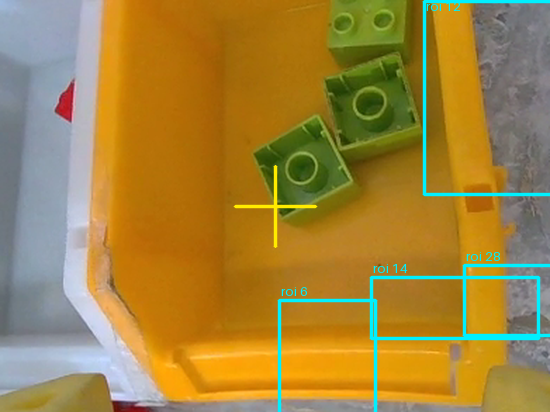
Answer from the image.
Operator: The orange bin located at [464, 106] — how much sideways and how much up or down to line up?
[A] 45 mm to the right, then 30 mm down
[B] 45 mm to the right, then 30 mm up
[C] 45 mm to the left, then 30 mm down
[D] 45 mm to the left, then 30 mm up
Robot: B
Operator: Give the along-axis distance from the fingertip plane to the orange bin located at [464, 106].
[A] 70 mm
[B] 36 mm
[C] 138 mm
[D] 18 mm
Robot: A
